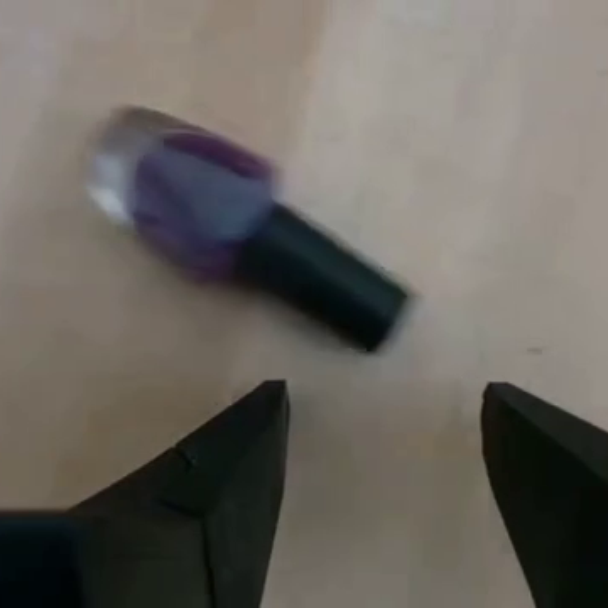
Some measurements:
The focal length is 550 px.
The sideways correction needed to align the end effector with the purple nail polish bottle is 1.3 in left.
The sideways correction needed to align the end effector with the black cap is 0.4 in left.
The purple nail polish bottle has a depth from the camera of 3.7 in.
